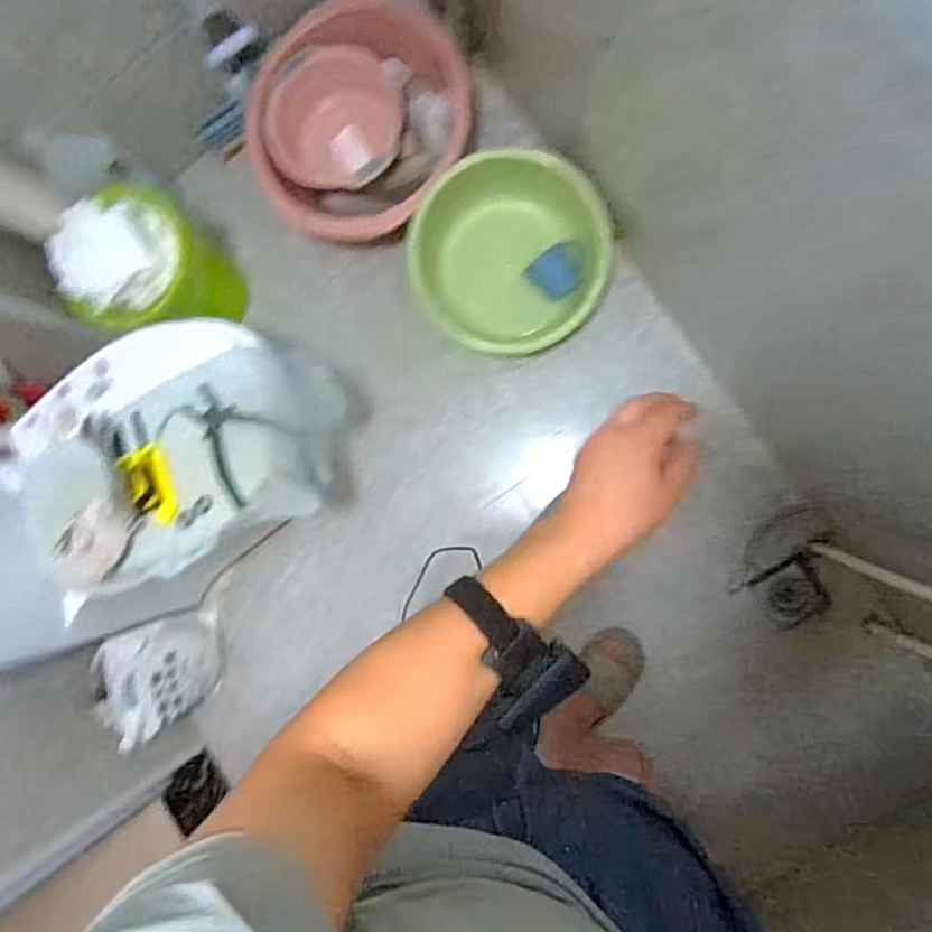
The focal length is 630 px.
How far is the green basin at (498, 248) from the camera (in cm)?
114.2
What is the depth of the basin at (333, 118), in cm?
120.8
